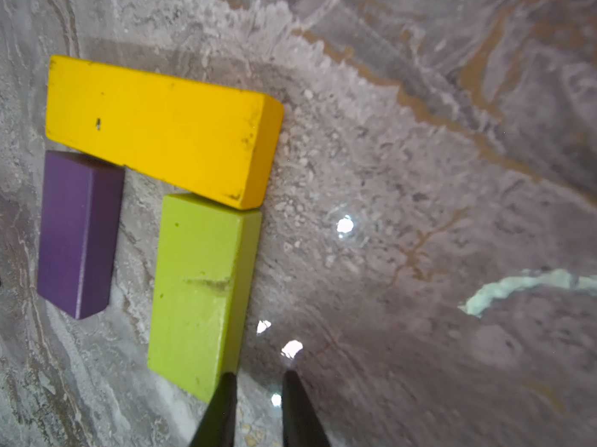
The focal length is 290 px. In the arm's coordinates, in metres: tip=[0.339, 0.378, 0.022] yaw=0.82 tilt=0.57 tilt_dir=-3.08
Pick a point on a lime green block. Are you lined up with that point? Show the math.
Lime green block: at (209, 235)
Spot straight below the gripper: (266, 378)
Offset right in the image ~ -0.012 m
Offset up in the image ~ 0.048 m
Image right, in the arm's axes = (cos(yaw), sin(yaw)) = (cos(0.82), sin(0.82)) = (0.682, 0.731)
Image up, in the arm's axes = (-sin(yaw), cos(yaw)) = (-0.731, 0.682)
Move = offset right * image right + offset up * image up = -0.012 * (0.682, 0.731) + 0.048 * (-0.731, 0.682) = (-0.043, 0.024) m
Goal = tip + move = (0.339, 0.378) + (-0.043, 0.024) = (0.296, 0.402) m
Length of the move = sqrt((-0.043)**2 + 0.024**2) = 0.049 m
Lined up (within 0.02 m)? 0.049 >= 0.02, so no
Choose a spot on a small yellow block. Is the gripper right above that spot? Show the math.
Small yellow block: at (189, 132)
Spot straight below the gripper: (266, 378)
Offset right in the image ~ -0.017 m
Offset up in the image ~ 0.077 m
Image right, in the arm's axes = (cos(yaw), sin(yaw)) = (cos(0.82), sin(0.82)) = (0.682, 0.731)
Image up, in the arm's axes = (-sin(yaw), cos(yaw)) = (-0.731, 0.682)
Move = offset right * image right + offset up * image up = -0.017 * (0.682, 0.731) + 0.077 * (-0.731, 0.682) = (-0.068, 0.040) m
Goal = tip + move = (0.339, 0.378) + (-0.068, 0.040) = (0.271, 0.418) m
Length of the move = sqrt((-0.068)**2 + 0.040**2) = 0.079 m
Lined up (within 0.02 m)? 0.079 >= 0.02, so no
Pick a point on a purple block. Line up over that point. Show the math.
Purple block: at (81, 180)
Spot straight below the gripper: (266, 378)
Offset right in the image ~ -0.069 m
Offset up in the image ~ 0.065 m
Image right, in the arm's axes = (cos(yaw), sin(yaw)) = (cos(0.82), sin(0.82)) = (0.682, 0.731)
Image up, in the arm's axes = (-sin(yaw), cos(yaw)) = (-0.731, 0.682)
Move = offset right * image right + offset up * image up = -0.069 * (0.682, 0.731) + 0.065 * (-0.731, 0.682) = (-0.095, -0.006) m
Goal = tip + move = (0.339, 0.378) + (-0.095, -0.006) = (0.244, 0.372) m
Length of the move = sqrt((-0.095)**2 + (-0.006)**2) = 0.095 m
Lined up before the move (within 0.02 m)? 0.095 >= 0.02, so no
